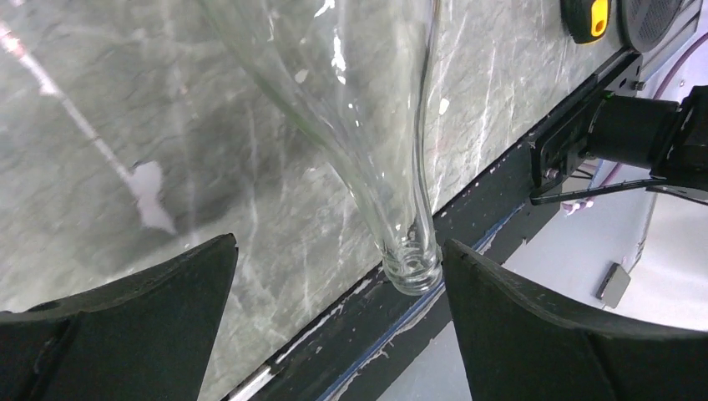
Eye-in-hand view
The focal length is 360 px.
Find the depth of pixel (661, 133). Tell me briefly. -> The range from the camera to pixel (661, 133) is 0.306 m.
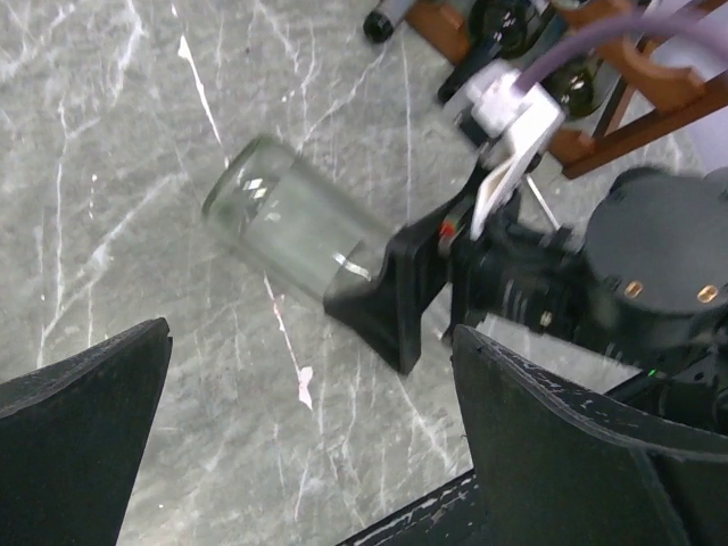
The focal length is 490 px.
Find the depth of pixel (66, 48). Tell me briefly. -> The range from the camera to pixel (66, 48) is 0.364 m.
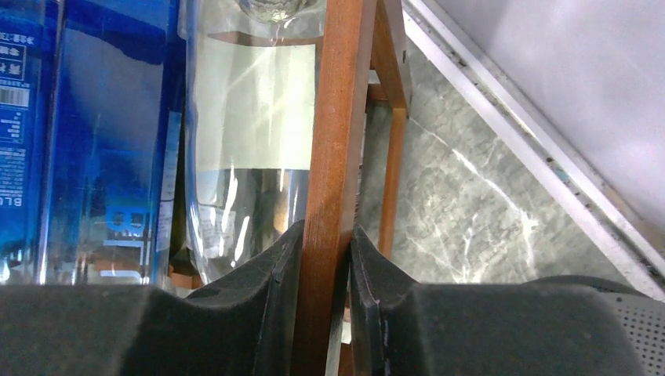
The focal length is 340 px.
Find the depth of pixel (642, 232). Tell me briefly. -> The range from the camera to pixel (642, 232) is 0.297 m.
